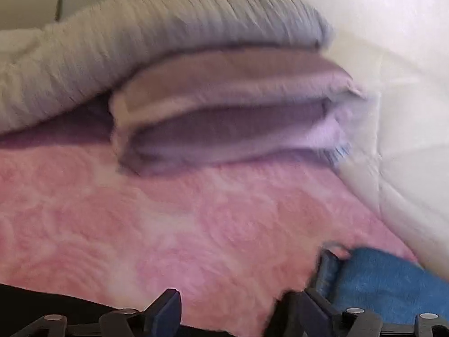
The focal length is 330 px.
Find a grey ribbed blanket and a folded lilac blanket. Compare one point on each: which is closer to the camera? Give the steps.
Grey ribbed blanket: pixel (80, 55), depth ≈ 46.3 cm
Folded lilac blanket: pixel (238, 113), depth ≈ 52.5 cm
Depths: 46.3 < 52.5
Closer to the camera: grey ribbed blanket
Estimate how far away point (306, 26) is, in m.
0.542
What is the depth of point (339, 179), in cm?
65.1
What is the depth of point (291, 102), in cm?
52.5
